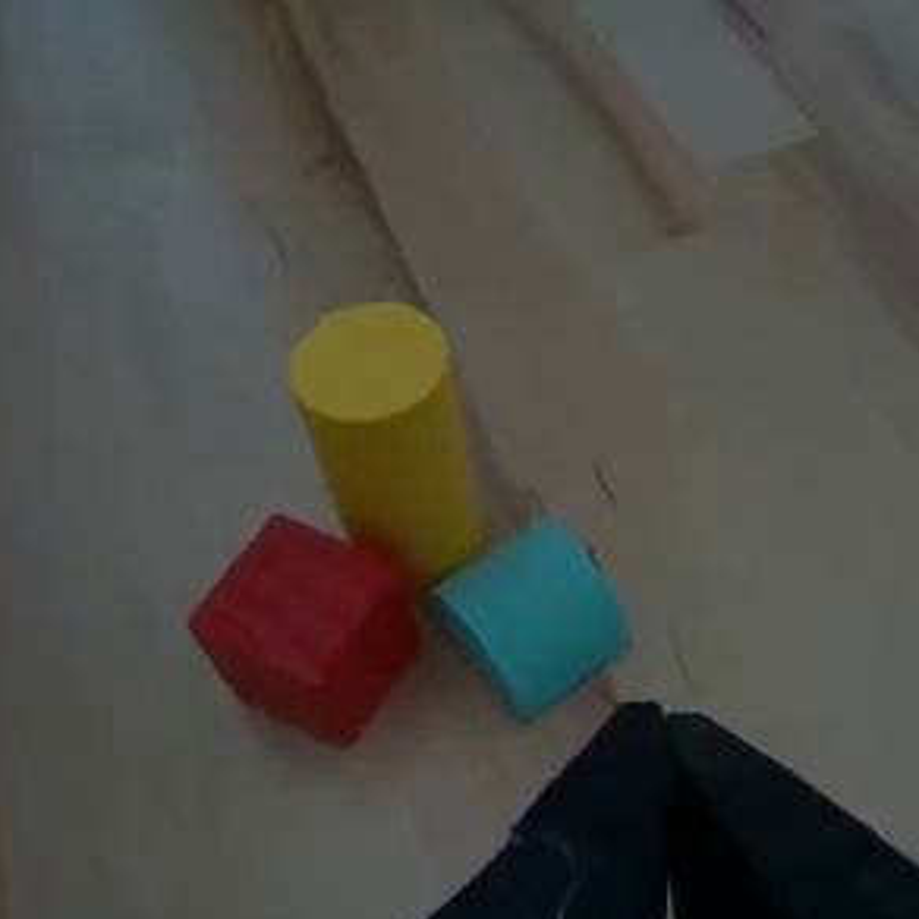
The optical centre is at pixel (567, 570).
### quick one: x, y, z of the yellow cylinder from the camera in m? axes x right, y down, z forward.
(-0.034, -0.026, 0.181)

